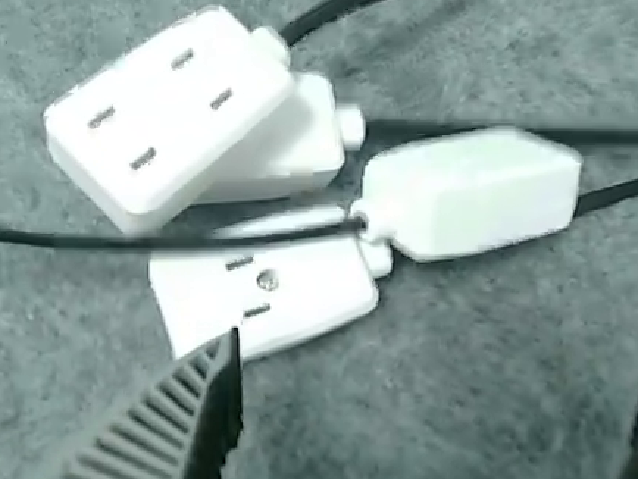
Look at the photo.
**Question:** Which is nearest the camera out of the socket block at (168, 118) and the surface at (12, 6)? Reply in plain English.
**Answer:** The socket block at (168, 118), I think.

**Question:** I need to know which of the surface at (175, 110) and the surface at (315, 453) is farther from the camera. Reply in plain English.
**Answer:** The surface at (315, 453) is the more distant one.

**Question:** What is the depth value of the surface at (252, 84)? (Unit: millimeters) Reply in plain English.
**Answer:** It's roughly 134 millimetres from the lens.

**Question:** Which one is closer up, the surface at (453, 84) or the surface at (230, 269)? Reply in plain English.
**Answer:** It looks like the surface at (230, 269) is nearer.

**Question:** Tell me the distance from the viewpoint to the flatter socket at (271, 294). (Unit: millimeters) Reply in plain English.
**Answer:** The flatter socket at (271, 294) sits about 147 millimetres away.

**Question:** Please estimate how far the flatter socket at (271, 294) lies from the socket block at (168, 118). (Unit: millimeters) Reply in plain English.
**Answer:** Roughly 44 millimetres.

**Question:** how far is the surface at (175, 110) from the surface at (453, 84) in real life
(Unit: millimeters) Reply in plain English.
**Answer:** Straight line: 83 millimetres.

